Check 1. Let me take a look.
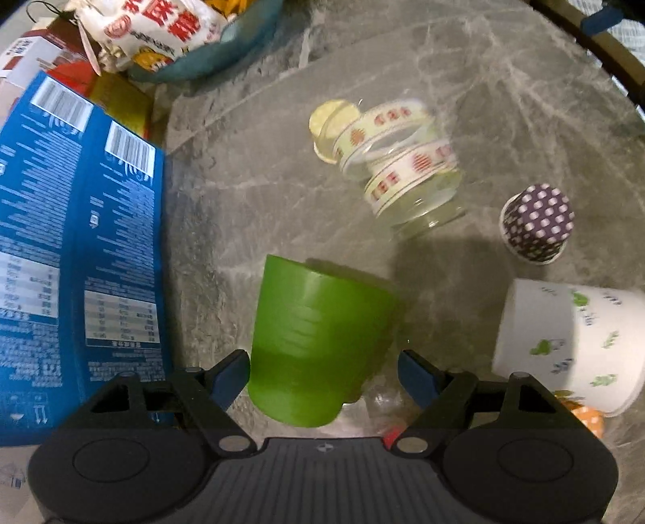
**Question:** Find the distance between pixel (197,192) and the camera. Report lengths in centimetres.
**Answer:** approximately 26.4 centimetres

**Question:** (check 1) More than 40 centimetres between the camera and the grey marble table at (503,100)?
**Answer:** nope

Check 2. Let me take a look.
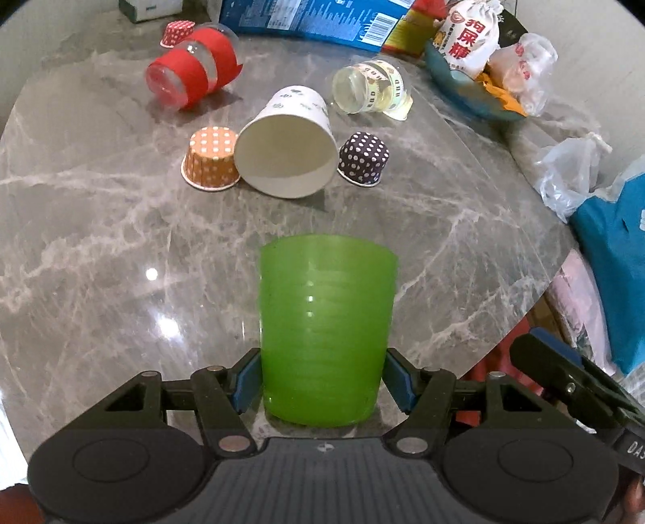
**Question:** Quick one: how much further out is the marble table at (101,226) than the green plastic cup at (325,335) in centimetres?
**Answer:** approximately 3.8 centimetres

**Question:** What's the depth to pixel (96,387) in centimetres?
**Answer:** approximately 12.6 centimetres

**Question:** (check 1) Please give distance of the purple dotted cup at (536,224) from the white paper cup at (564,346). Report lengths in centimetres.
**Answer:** approximately 7.0 centimetres

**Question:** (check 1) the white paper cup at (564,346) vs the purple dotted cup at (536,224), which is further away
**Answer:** the purple dotted cup

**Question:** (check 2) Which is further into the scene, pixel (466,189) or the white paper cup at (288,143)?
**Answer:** pixel (466,189)

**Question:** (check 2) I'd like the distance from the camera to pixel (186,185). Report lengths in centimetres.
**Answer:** approximately 19.3 centimetres

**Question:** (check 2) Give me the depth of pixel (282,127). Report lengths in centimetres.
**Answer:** approximately 16.7 centimetres

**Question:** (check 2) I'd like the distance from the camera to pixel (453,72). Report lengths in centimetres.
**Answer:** approximately 37.3 centimetres

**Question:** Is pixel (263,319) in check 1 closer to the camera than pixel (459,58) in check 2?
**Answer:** yep

